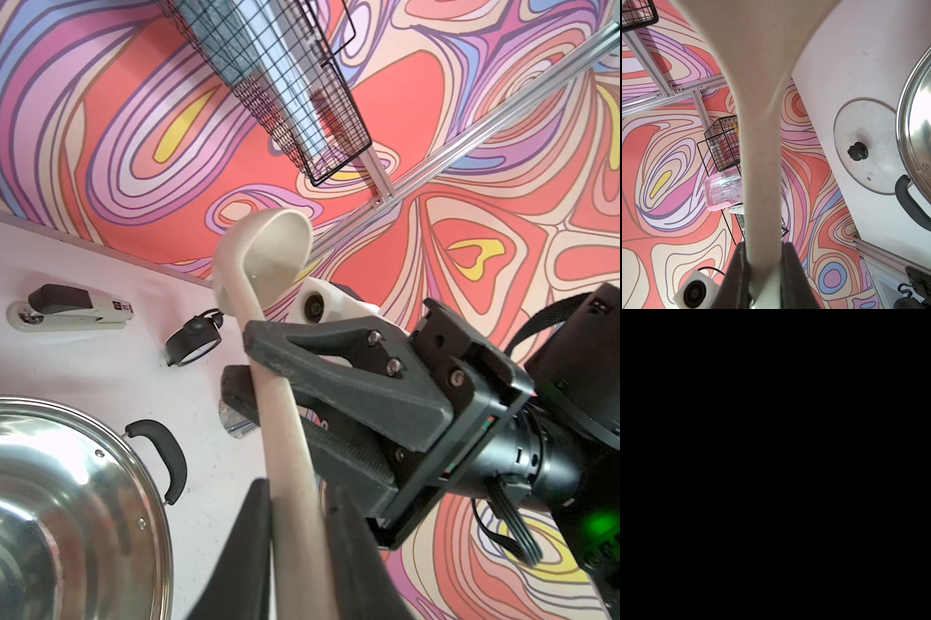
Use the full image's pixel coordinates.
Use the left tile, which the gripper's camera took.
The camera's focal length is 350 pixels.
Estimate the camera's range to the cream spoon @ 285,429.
106 millimeters
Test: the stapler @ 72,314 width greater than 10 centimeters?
no
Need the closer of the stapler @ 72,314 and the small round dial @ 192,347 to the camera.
the stapler
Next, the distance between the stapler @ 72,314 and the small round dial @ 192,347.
176 millimeters
